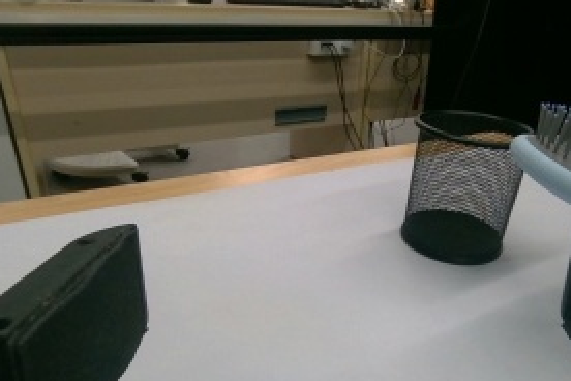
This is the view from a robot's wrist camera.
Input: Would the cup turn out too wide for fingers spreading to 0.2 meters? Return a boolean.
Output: false
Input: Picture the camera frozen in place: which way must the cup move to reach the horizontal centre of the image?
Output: left
